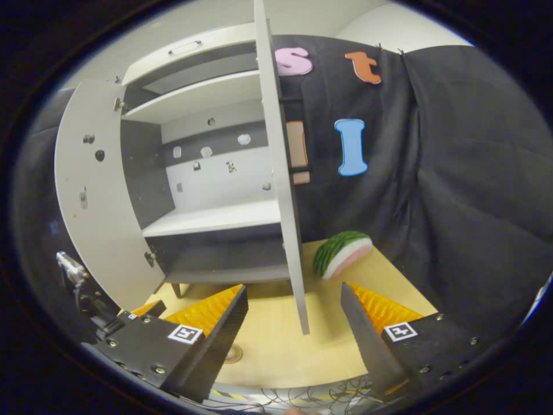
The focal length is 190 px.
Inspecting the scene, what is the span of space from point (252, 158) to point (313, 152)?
0.25m

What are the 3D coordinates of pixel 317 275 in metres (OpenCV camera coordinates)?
(0.149, 0.286, 0.626)

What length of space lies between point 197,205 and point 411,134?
1088 millimetres

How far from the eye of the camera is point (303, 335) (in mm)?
383

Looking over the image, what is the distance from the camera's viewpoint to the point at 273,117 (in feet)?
0.54

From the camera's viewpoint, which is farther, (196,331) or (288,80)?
(288,80)

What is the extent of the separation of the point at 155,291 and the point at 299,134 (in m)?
1.01

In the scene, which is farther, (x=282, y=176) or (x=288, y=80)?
(x=288, y=80)

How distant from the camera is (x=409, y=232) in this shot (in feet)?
2.84

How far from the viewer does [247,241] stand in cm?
76.3

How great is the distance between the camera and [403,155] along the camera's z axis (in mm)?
721

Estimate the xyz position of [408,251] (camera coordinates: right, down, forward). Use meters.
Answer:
(0.805, 0.302, 0.896)

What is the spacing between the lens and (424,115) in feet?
1.96

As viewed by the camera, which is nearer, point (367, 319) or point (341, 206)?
point (367, 319)

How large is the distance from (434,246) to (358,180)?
634mm

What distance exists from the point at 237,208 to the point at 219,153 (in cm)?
28.0

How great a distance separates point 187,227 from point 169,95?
45.9 cm

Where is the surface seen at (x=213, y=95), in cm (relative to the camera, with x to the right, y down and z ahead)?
(-22.4, -43.2, 49.8)

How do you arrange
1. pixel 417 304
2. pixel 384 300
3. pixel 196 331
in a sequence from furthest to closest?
pixel 417 304 → pixel 384 300 → pixel 196 331

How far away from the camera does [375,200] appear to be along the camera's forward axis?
79.5 cm

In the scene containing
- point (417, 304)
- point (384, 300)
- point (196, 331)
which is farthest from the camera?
point (417, 304)

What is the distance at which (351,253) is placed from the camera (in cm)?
56.4

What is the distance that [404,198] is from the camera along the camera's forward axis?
2.572 ft
